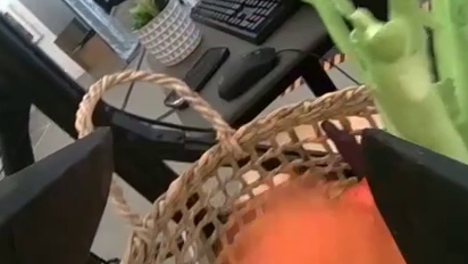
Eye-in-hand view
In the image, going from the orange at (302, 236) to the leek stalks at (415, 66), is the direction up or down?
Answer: up
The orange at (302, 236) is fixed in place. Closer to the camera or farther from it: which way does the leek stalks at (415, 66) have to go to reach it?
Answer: farther
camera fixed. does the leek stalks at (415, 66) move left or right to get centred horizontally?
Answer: left
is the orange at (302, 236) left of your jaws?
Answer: No.
